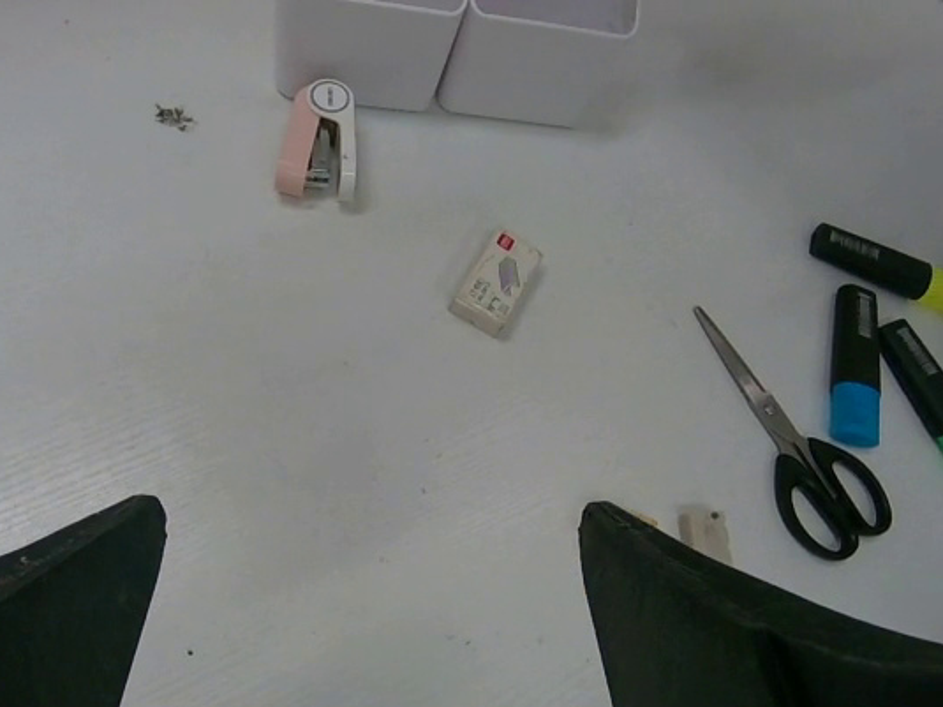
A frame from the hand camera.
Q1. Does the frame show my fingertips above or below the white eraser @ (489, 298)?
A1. The fingertips appear below the white eraser @ (489, 298) in the frame.

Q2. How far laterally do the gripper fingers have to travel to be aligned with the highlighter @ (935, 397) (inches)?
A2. Maybe 12.5 inches to the right.

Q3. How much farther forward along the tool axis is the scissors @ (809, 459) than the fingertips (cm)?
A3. The scissors @ (809, 459): 14.6 centimeters.

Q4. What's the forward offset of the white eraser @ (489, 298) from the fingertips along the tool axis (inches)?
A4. Something like 7.8 inches.

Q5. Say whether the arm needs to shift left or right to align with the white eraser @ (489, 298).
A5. Should be right.

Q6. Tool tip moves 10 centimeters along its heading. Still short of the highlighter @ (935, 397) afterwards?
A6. yes

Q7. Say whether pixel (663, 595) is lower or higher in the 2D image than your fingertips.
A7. In the 2D image, pixel (663, 595) appears lower than the fingertips.

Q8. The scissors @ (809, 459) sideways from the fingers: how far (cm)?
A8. 23.2 centimeters to the right, approximately.

